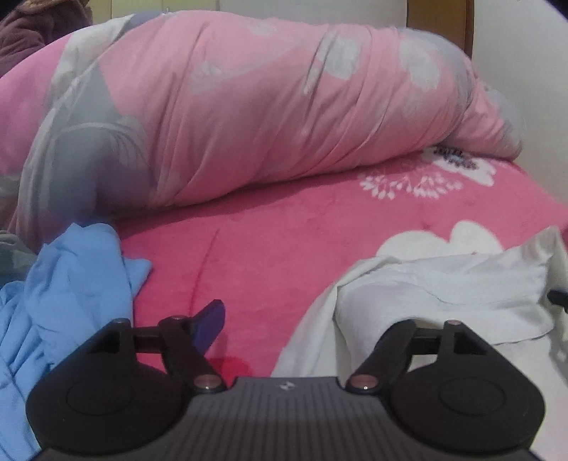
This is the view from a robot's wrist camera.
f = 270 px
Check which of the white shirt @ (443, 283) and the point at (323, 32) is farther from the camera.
the point at (323, 32)
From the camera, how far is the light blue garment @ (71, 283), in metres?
0.161 metres
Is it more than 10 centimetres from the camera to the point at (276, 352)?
yes
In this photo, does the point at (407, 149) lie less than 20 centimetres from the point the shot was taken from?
no
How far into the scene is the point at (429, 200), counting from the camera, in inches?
12.7 inches
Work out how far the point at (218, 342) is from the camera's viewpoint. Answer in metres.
0.178 metres
